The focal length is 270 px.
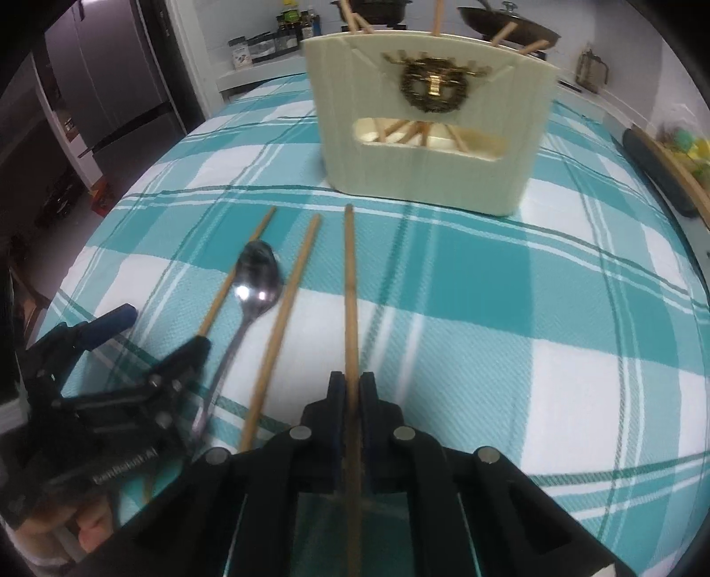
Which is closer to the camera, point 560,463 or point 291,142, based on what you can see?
point 560,463

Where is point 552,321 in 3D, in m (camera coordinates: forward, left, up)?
(0.130, -0.121, -0.008)

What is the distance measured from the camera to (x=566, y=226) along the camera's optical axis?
0.545 ft

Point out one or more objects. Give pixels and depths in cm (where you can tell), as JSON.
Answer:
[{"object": "chopstick", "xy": [350, 283], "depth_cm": 15.5}, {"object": "cream holder", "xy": [434, 129]}]

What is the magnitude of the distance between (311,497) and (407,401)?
2.51 inches

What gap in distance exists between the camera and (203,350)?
0.140m

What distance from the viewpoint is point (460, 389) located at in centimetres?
12.0

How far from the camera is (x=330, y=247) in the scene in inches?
6.80

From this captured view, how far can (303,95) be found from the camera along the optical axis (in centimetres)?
37.2

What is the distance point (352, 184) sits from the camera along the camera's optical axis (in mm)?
189

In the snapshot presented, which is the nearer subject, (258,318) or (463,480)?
(463,480)

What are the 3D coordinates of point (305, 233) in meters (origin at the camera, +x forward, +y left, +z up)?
(0.182, 0.031, 0.051)

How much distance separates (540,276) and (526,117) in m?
0.102

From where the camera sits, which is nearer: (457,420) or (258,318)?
(457,420)

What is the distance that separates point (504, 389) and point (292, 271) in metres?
0.139

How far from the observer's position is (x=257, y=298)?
0.146m

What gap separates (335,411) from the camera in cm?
9.0

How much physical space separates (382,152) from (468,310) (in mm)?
113
